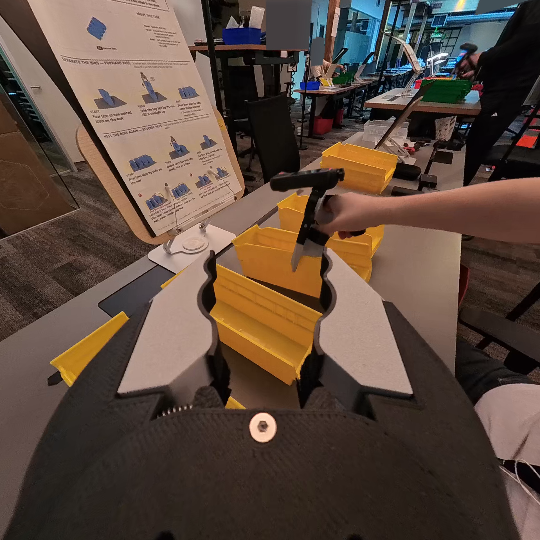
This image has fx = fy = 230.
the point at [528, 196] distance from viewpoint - 29 centimeters
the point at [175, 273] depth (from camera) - 59 centimeters
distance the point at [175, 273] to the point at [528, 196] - 66 centimeters
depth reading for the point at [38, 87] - 278 centimeters
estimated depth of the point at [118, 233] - 200 centimeters
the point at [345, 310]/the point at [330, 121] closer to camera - the point at [345, 310]
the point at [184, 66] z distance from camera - 49 centimeters
